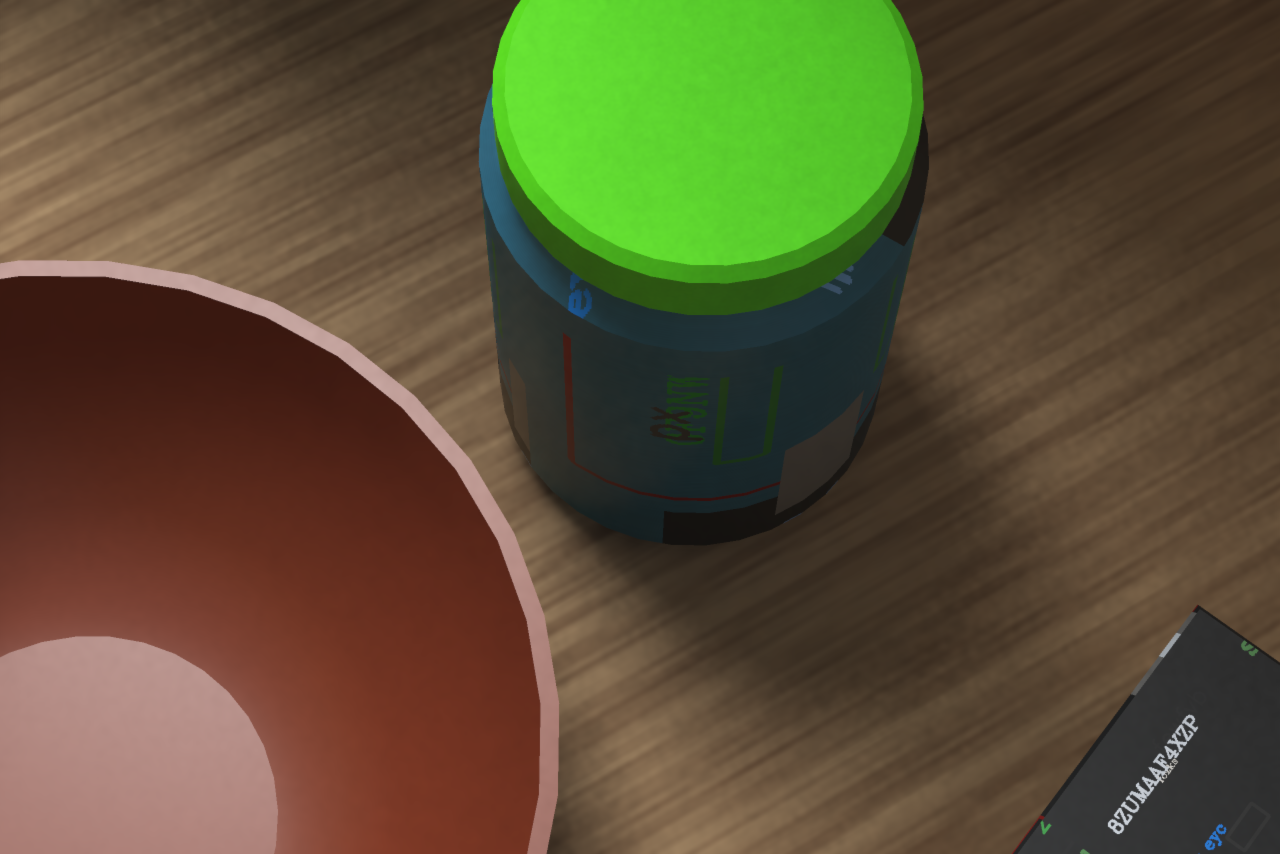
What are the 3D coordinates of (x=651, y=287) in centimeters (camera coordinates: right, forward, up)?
(0.2, 39.1, 2.1)

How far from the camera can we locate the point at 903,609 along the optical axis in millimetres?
483

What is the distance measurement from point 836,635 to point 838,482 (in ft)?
0.100

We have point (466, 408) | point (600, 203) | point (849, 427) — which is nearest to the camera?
point (600, 203)

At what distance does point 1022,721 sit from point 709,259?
13.3cm

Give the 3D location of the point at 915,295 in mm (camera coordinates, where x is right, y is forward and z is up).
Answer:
(54, 509, 26)

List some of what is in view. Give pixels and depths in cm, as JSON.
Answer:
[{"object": "jar", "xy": [698, 249], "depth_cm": 38.7}]

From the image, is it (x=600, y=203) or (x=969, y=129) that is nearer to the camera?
(x=600, y=203)

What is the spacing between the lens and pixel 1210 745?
0.435 metres

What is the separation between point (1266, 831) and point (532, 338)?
146mm

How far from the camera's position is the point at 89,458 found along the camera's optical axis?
47.2 cm

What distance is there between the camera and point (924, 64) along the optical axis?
1.737 feet

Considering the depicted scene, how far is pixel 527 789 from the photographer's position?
41.9cm

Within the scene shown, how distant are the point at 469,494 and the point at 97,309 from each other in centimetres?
7.6

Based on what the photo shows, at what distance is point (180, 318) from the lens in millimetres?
452

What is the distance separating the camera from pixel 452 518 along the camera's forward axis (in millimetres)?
441

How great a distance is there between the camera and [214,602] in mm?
476

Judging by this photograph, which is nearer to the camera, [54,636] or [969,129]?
[54,636]
